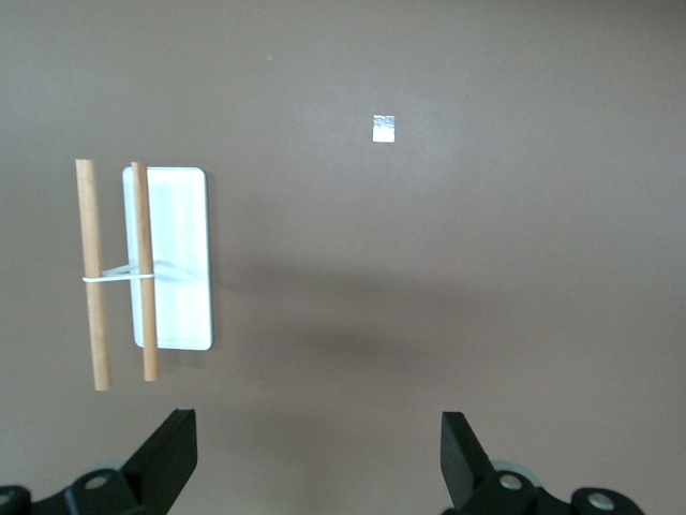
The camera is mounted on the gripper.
- Could you estimate how far the point at (531,392) is from the camera in centimeters? Digits only.
= 53.8
- Report the point-to-point distance between the point at (18,187) and the point at (276,161). Give it in centimeters. Digits only.
= 34.9
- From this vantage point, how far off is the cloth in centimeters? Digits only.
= not in this picture
